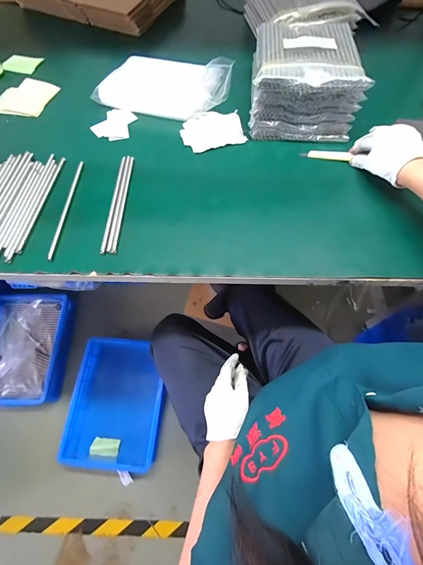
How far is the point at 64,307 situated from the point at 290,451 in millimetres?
1106

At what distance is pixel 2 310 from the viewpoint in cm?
108.0

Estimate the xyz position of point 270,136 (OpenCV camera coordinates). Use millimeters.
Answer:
(119, -293, 554)

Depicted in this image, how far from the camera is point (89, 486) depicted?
36.55 inches

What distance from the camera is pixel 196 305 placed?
1093 mm

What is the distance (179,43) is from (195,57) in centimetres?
7.8

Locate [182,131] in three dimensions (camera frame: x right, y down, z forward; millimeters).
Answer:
(-61, -311, 569)

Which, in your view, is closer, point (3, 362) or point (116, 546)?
point (116, 546)

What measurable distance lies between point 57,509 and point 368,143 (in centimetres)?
133.7

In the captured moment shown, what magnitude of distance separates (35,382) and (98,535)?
0.532 metres

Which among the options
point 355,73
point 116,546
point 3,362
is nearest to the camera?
point 355,73

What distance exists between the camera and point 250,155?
562 millimetres

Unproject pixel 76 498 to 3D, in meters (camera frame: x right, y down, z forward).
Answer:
(-0.449, 0.720, 0.918)

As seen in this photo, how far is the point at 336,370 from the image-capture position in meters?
0.278

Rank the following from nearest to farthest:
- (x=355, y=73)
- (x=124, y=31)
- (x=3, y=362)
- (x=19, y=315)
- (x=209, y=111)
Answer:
(x=355, y=73) < (x=209, y=111) < (x=124, y=31) < (x=3, y=362) < (x=19, y=315)

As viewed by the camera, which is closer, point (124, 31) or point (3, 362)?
point (124, 31)

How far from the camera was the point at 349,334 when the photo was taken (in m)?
1.124

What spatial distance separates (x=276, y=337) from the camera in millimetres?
549

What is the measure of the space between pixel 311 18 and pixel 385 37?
297 millimetres

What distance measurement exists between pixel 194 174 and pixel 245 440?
0.460 m

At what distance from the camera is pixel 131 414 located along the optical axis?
1042mm

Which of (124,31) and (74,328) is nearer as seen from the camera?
(124,31)

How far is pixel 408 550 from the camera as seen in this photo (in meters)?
0.125
